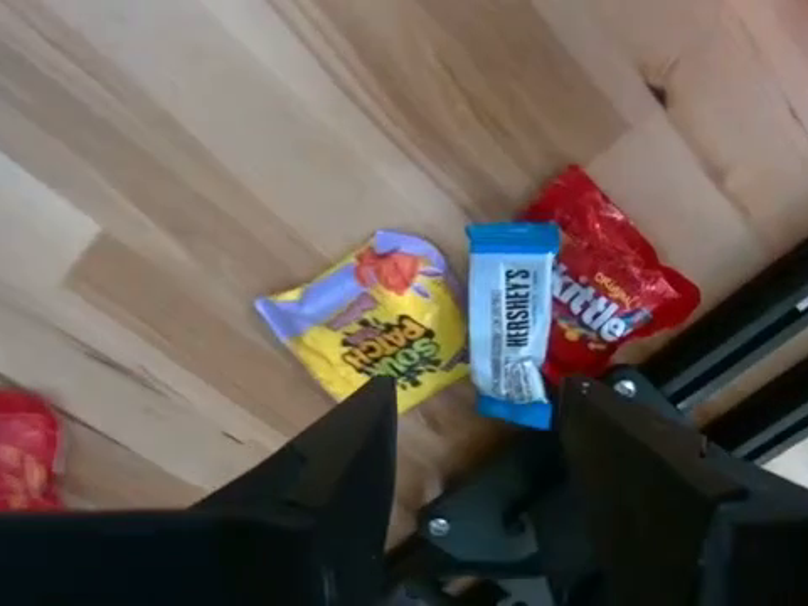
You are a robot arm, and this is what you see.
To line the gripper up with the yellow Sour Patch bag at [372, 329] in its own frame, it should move 35 mm to the left and 30 mm down.
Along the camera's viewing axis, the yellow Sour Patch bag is 217 mm out.
